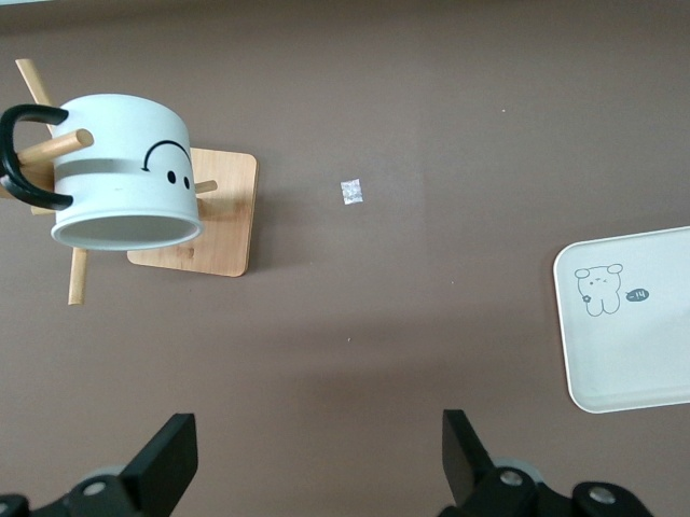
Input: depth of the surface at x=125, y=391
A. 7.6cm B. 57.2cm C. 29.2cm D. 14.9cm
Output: B
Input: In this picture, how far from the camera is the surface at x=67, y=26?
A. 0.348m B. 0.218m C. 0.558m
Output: C
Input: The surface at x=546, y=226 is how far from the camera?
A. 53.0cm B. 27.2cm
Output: A
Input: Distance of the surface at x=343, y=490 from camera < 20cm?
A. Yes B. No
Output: B
